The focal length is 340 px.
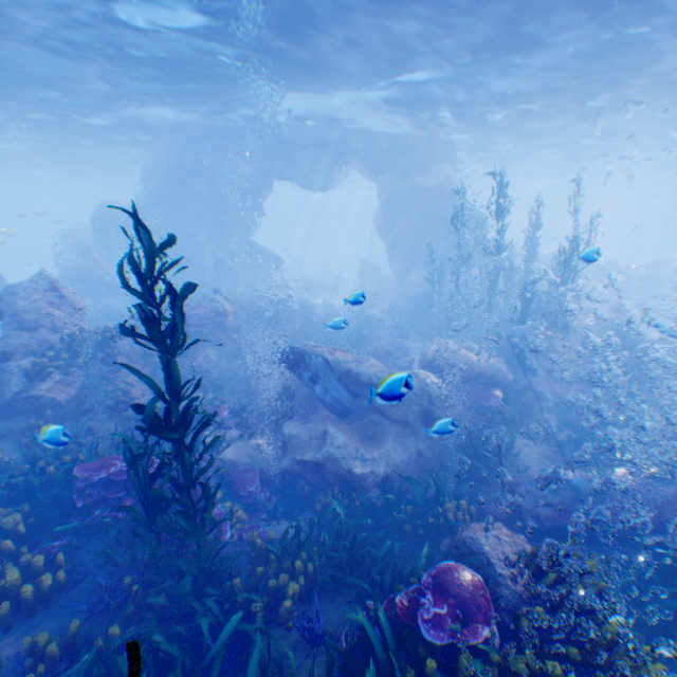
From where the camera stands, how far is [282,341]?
17.3 m

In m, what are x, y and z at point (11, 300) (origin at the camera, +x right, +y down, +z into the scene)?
(-10.02, -1.15, 10.36)

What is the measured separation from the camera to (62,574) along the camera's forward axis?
5551mm

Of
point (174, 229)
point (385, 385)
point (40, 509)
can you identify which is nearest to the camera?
point (385, 385)

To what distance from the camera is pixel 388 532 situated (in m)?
7.31

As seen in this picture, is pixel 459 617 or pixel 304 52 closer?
pixel 459 617

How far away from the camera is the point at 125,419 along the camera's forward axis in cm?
1036

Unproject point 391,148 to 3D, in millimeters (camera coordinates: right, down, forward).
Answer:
(3866, -13743, 24500)

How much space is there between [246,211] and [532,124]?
20912 millimetres

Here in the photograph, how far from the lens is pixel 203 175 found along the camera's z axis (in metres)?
24.8

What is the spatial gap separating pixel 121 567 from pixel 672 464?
10.8 meters

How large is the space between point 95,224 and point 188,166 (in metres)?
8.88

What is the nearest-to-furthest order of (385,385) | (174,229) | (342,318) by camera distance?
(385,385)
(342,318)
(174,229)

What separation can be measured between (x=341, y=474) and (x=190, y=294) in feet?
19.7

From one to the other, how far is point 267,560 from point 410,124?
24.9 m

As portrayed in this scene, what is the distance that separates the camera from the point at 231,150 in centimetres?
2400

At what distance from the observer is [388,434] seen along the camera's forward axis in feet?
31.7

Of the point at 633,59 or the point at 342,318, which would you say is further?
the point at 633,59

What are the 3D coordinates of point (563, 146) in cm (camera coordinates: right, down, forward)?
(1876, -1602, 2825)

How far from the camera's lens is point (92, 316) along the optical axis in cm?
1909

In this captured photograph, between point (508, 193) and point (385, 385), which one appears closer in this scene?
point (385, 385)

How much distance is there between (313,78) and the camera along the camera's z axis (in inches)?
615

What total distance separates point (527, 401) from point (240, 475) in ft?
33.1
